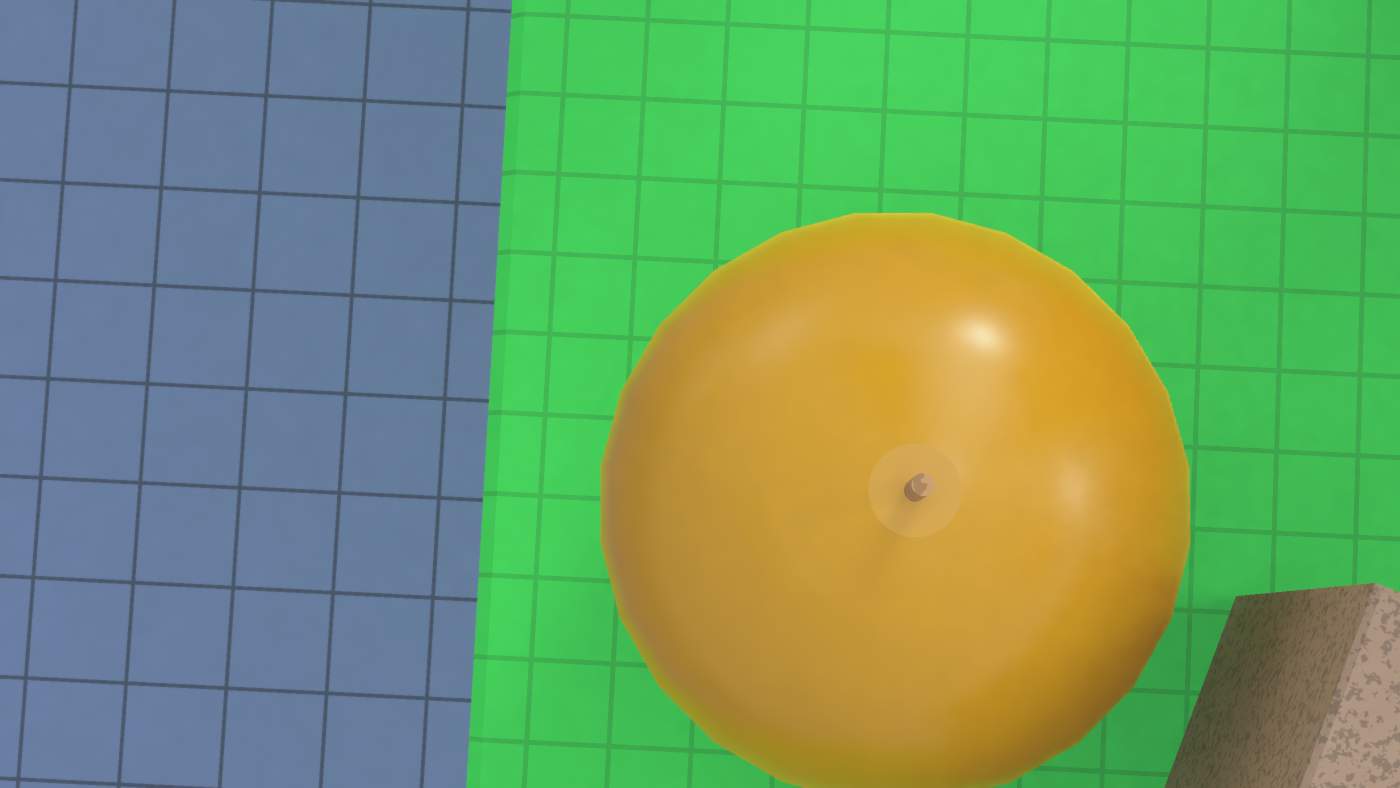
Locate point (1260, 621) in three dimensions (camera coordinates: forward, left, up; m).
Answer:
(0.334, -0.071, -0.029)

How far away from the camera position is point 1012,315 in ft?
0.984

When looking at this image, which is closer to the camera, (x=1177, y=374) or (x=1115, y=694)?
(x=1115, y=694)

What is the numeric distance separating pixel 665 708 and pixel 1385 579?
0.100 m

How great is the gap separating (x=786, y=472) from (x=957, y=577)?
0.022 metres

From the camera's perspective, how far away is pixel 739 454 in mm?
296

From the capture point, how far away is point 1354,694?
0.281 m

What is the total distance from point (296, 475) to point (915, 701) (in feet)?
2.636

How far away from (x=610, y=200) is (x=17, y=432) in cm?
76.5

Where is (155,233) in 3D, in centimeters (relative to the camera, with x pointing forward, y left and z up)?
(108.6, 22.5, 6.6)

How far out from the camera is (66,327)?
108.2 cm

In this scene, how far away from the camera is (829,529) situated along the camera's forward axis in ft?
0.958

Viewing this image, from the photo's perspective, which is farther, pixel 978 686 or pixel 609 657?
pixel 609 657

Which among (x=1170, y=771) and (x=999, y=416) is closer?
(x=999, y=416)

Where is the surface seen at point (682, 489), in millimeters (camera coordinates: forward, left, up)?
(300, 2, -11)

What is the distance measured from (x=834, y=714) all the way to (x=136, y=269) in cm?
82.9

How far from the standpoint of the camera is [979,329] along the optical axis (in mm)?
298

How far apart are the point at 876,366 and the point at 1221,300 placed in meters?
0.085

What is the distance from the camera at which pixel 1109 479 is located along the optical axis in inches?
11.72

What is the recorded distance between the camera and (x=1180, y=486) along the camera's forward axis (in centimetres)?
31.0

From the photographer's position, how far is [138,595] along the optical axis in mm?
1072
